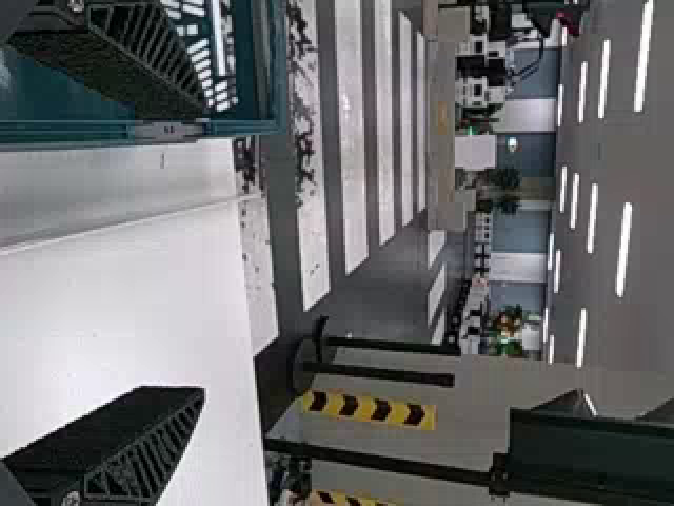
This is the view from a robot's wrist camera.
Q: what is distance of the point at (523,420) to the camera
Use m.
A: approximately 1.61 meters
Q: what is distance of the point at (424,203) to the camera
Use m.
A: approximately 6.30 meters
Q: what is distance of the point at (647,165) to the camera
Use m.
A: approximately 4.93 meters
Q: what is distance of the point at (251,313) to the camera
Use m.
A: approximately 2.20 meters
